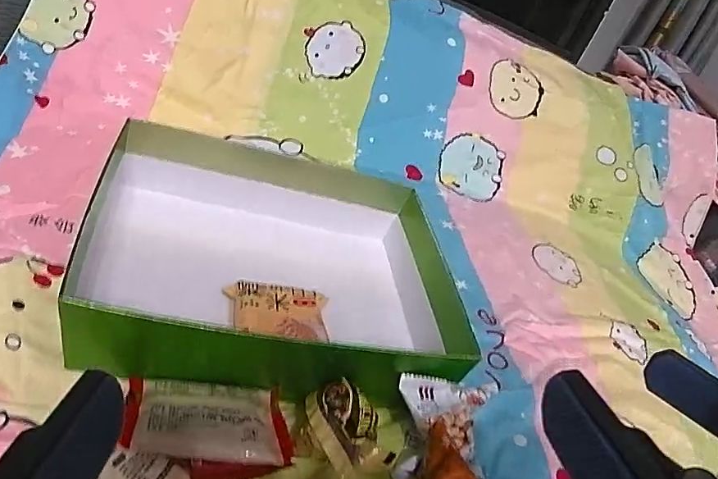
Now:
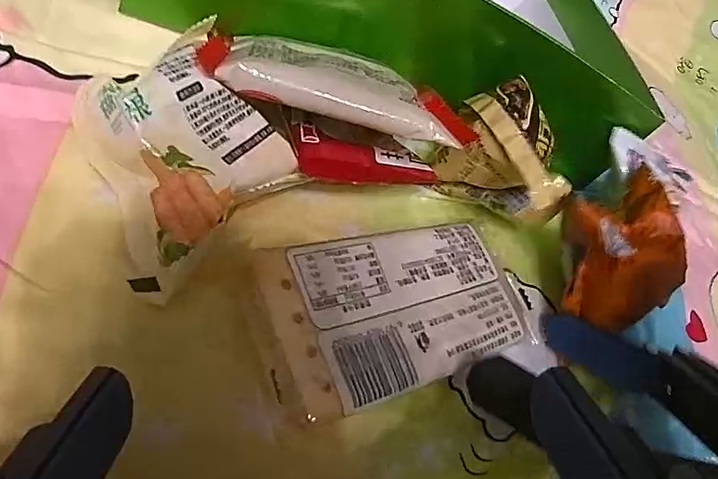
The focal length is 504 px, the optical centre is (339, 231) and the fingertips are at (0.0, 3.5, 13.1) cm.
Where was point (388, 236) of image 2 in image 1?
out of view
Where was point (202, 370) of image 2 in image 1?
out of view
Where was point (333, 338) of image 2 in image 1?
out of view
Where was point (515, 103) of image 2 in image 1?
[335, 405]
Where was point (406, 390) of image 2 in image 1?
out of view
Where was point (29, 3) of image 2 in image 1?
[6, 374]
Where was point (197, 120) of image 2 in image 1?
[127, 473]
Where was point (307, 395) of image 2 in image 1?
out of view
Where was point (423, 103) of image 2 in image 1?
[266, 423]
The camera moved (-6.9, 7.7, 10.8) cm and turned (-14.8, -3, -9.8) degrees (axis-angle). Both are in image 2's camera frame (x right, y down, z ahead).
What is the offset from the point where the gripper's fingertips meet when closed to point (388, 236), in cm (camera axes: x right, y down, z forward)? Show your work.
Match in image 1: out of view, so can't triangulate
Depth ≈ 17.1 cm
Right of the camera = (x - centre x) * depth / focal length = (388 - 339) * 17.1 / 504 = 1.7 cm
Down from the camera = (y - centre y) * depth / focal length = (236 - 231) * 17.1 / 504 = 0.2 cm
From the fingertips = (right, down, depth) - fingertips = (1.7, 0.2, 17.1) - (0.0, 3.5, 13.1) = (1.7, -3.3, 4.0) cm
Would the fingertips close on that exact spot? no
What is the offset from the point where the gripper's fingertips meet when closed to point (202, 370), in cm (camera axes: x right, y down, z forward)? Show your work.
Match in image 1: out of view, so can't triangulate
Depth ≈ 13.5 cm
Right of the camera ≈ -3.9 cm
Down from the camera ≈ 3.9 cm
From the fingertips = (right, down, depth) - fingertips = (-3.9, 3.9, 13.5) - (0.0, 3.5, 13.1) = (-3.9, 0.4, 0.4) cm
Would the fingertips close on that exact spot? maybe
